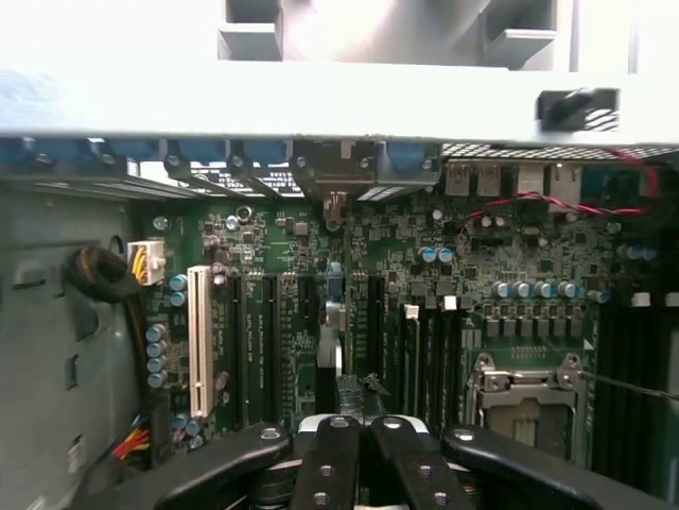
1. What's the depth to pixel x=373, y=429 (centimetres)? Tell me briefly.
Around 10.7 centimetres.
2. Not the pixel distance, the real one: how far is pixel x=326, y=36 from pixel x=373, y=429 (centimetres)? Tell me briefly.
I'd say 22.9 centimetres.
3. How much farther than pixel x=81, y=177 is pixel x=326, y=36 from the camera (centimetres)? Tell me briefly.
Just about 11.5 centimetres.
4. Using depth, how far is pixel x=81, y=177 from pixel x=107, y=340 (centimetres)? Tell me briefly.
Looks like 11.5 centimetres.
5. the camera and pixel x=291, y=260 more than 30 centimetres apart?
No
